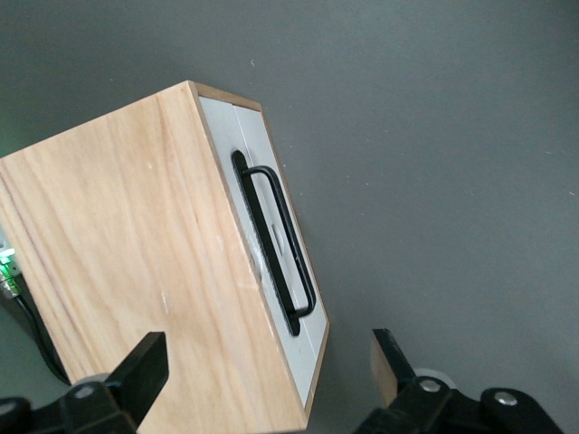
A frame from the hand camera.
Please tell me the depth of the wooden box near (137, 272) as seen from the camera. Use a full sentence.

The wooden box near (137, 272) lies at roughly 34 cm from the camera.

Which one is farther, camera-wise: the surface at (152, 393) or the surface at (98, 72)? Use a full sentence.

In terms of distance to the camera, between the surface at (152, 393) and the surface at (98, 72) the larger belongs to the surface at (98, 72).

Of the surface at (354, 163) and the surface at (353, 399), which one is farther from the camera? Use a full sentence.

As for the surface at (353, 399) and the surface at (354, 163), the farther away is the surface at (353, 399).

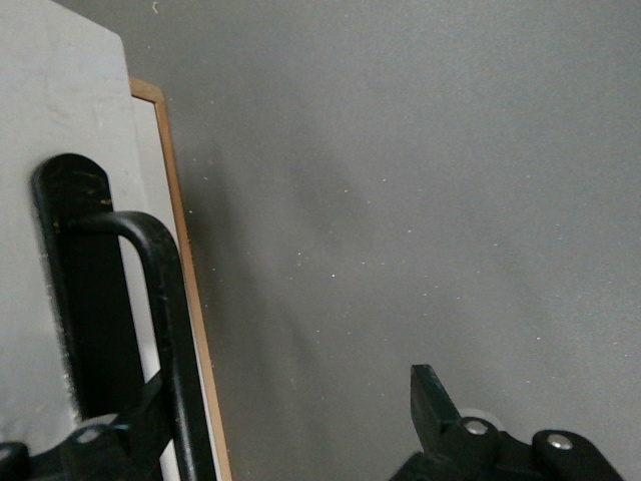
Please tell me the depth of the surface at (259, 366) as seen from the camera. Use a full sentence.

The surface at (259, 366) lies at roughly 30 cm from the camera.

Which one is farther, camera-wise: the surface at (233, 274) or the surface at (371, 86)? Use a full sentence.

In terms of distance to the camera, between the surface at (233, 274) and the surface at (371, 86) the larger belongs to the surface at (233, 274).

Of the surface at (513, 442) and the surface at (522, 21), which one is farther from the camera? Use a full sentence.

As for the surface at (522, 21) and the surface at (513, 442), the farther away is the surface at (522, 21).

